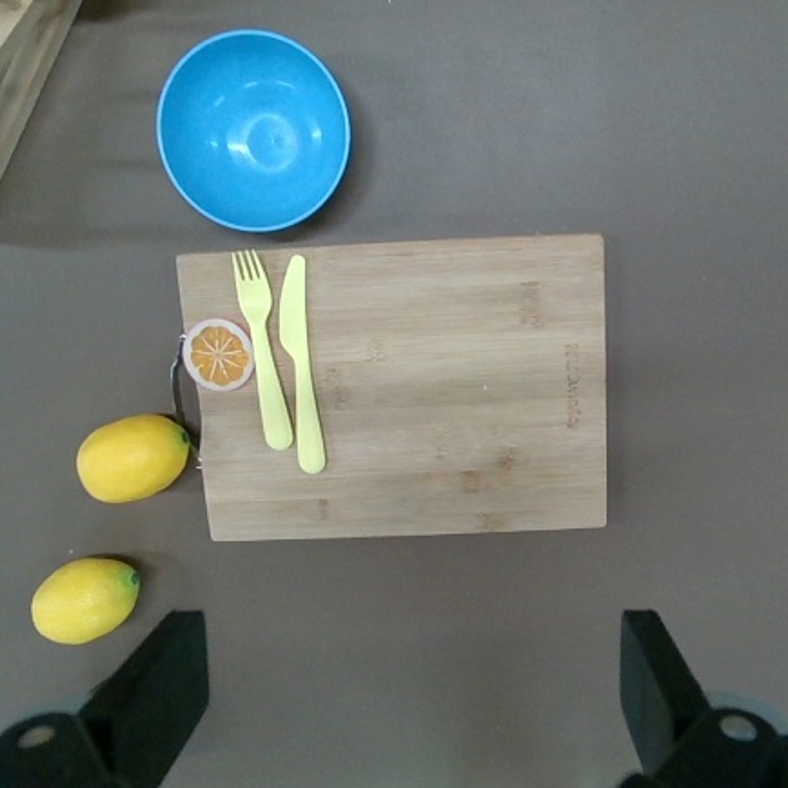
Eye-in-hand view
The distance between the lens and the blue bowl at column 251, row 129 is 52.3 centimetres.
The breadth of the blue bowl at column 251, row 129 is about 13.6 centimetres.
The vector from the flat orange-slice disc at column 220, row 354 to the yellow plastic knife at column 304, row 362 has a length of 6.6 centimetres.
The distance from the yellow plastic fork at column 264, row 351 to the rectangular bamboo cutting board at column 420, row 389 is 12.5 centimetres.
